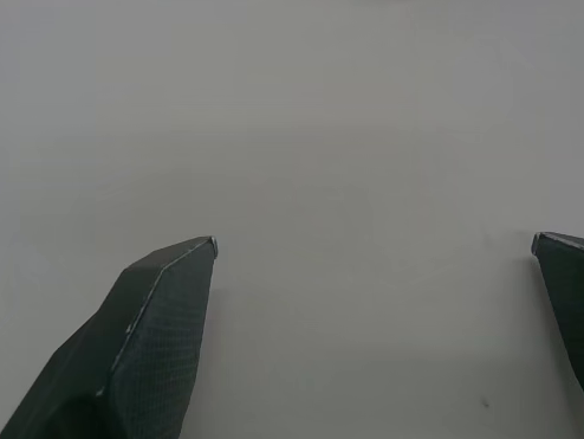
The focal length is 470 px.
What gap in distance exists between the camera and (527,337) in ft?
0.306

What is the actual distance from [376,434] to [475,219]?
2.09 inches

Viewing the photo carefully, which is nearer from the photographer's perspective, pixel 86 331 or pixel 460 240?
pixel 86 331

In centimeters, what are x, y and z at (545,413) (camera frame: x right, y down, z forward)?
(4.8, 3.7, 8.5)

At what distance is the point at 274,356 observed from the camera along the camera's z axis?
10.0 cm

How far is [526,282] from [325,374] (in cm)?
4.8

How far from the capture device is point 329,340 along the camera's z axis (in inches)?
3.95

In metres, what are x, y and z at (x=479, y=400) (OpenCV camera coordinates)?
(0.037, 0.036, 0.089)

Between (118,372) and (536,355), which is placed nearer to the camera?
(118,372)

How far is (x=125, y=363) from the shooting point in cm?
6.2

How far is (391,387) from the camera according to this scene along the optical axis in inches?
3.68

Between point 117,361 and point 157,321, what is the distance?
1.1cm

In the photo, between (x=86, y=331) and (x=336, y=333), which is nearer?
(x=86, y=331)

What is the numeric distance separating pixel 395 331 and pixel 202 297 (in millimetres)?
41

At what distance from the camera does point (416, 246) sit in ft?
0.352

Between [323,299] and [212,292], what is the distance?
2.6 centimetres

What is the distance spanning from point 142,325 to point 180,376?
0.058ft

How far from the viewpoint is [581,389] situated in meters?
0.087

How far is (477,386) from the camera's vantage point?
90 millimetres

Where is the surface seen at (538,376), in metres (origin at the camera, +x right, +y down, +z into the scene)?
(0.049, 0.031, 0.089)

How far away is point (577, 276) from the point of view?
81 mm
